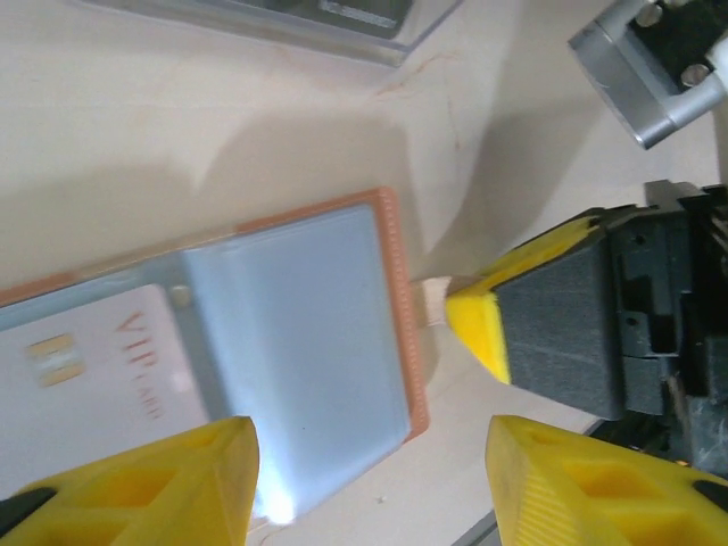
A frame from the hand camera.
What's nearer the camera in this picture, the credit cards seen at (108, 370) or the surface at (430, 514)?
credit cards seen at (108, 370)
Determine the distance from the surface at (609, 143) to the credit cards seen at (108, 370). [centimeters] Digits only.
26.3
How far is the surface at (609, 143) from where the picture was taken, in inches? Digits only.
9.8
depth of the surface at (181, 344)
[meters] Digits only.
0.125
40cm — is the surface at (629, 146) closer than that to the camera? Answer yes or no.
yes
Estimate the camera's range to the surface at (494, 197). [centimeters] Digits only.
20.2
